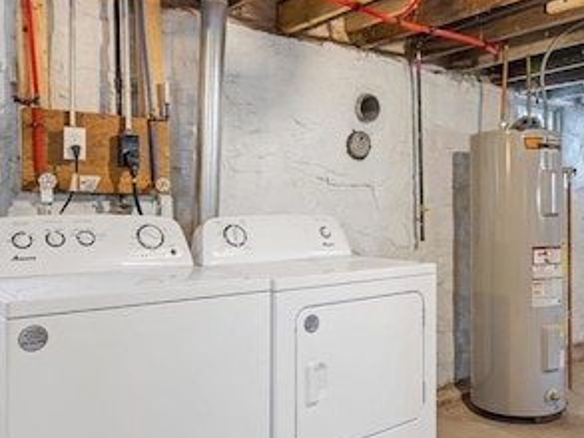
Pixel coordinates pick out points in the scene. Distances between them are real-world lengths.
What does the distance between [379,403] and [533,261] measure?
1.33 metres

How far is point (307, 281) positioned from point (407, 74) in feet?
6.17

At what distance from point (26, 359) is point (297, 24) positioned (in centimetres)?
186

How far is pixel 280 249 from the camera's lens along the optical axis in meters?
2.41

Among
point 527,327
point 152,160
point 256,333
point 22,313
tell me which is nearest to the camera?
point 22,313

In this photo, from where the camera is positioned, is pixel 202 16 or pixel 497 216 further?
pixel 497 216

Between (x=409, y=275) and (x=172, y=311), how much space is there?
91 centimetres

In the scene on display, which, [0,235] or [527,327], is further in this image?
[527,327]

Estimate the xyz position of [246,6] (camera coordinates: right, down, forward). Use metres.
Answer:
(-0.19, -0.99, 2.73)

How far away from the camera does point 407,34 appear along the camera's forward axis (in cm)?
296

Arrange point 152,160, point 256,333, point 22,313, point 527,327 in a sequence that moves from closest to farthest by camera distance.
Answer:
point 22,313
point 256,333
point 152,160
point 527,327

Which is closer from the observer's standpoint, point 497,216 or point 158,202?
point 158,202

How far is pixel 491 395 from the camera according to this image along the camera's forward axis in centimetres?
297

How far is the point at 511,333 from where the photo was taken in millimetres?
2878

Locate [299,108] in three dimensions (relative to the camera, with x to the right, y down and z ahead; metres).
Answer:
(0.06, -0.55, 2.86)

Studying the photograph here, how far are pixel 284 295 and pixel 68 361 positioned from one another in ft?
2.00

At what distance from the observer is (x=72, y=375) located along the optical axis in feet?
4.91

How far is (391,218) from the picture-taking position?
3188 mm

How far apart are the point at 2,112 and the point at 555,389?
110 inches

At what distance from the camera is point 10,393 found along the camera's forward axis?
144 centimetres

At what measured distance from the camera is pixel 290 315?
1.82m

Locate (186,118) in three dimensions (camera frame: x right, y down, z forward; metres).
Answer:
(-0.43, -0.43, 2.54)

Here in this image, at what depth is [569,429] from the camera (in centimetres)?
277
